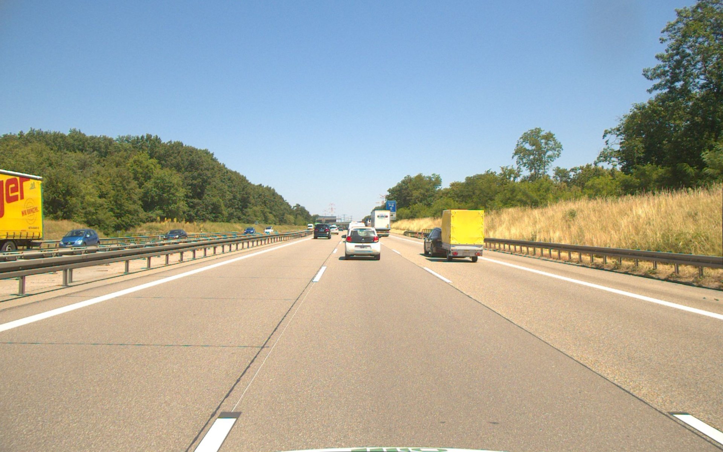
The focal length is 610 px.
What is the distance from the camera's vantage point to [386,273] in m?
19.8

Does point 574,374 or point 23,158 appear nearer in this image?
point 574,374

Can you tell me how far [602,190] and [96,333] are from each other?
192ft

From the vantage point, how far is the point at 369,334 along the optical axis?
8736 millimetres

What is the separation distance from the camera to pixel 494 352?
7.56m

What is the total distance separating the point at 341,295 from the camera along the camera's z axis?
1368cm

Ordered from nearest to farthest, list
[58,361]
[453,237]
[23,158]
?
1. [58,361]
2. [453,237]
3. [23,158]

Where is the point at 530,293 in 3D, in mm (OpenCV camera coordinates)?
(3866, 1606, 14379)

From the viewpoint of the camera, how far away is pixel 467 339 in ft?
27.4

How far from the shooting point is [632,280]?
18685mm

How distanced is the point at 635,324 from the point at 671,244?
47.7ft

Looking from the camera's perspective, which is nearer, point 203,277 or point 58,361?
point 58,361

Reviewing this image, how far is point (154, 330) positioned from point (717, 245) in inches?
720

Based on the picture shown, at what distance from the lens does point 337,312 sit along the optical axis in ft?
35.8

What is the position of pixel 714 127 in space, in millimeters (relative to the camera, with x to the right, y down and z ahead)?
(27150, -7048, 47485)

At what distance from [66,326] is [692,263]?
16.7 meters

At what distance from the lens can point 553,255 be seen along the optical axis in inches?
1244

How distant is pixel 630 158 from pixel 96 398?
81.6 m

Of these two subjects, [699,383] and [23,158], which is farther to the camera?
[23,158]

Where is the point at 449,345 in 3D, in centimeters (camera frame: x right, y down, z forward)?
(108, 153, 797)

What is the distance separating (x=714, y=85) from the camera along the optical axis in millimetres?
47848

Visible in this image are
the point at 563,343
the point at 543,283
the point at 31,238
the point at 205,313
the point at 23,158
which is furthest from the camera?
the point at 23,158

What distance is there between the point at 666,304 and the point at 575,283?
16.0ft
